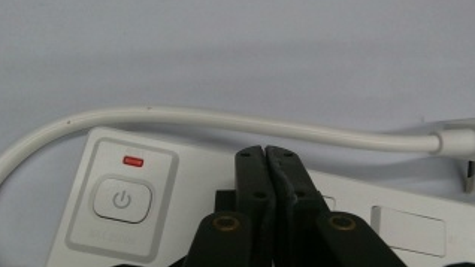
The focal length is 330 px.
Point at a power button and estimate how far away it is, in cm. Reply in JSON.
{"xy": [121, 202], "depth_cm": 10.6}
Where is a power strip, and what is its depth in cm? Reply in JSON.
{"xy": [148, 182], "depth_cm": 10.9}
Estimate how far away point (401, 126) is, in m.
0.159
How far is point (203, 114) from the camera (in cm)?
13.2
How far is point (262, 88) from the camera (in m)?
0.154
